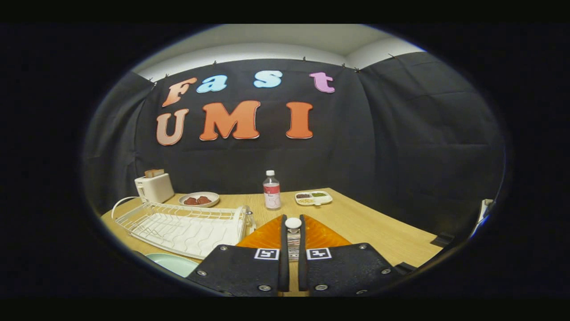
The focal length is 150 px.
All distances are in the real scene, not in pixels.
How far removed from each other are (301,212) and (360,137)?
2.182ft

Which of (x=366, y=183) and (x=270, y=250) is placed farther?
(x=366, y=183)

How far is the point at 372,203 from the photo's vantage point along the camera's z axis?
0.882 meters

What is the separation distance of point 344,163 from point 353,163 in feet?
0.213

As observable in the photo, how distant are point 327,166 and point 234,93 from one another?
726mm

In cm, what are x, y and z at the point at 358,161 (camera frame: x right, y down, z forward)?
(43.8, -3.4, 84.3)

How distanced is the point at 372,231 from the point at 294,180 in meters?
0.531

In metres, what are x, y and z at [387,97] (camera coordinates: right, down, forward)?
(0.669, -0.530, 0.708)

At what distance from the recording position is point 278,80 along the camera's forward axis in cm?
73.0

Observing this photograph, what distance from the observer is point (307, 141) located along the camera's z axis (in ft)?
2.577

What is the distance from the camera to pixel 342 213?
0.461 m

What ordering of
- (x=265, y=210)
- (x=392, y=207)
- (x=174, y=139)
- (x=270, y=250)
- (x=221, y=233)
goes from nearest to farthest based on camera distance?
(x=270, y=250)
(x=221, y=233)
(x=265, y=210)
(x=174, y=139)
(x=392, y=207)

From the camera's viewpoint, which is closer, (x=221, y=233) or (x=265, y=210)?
(x=221, y=233)

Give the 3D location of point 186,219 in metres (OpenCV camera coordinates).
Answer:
(-0.341, 0.202, 0.369)

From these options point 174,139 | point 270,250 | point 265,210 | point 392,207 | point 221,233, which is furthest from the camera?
point 392,207

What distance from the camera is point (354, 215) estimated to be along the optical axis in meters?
0.436

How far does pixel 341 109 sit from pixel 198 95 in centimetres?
89.1

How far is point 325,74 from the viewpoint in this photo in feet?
2.545

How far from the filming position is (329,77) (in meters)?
0.780

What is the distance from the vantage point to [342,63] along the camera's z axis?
84.2 centimetres

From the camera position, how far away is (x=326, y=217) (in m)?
0.440

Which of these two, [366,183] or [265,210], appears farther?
[366,183]

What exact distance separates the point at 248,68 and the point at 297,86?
1.140ft
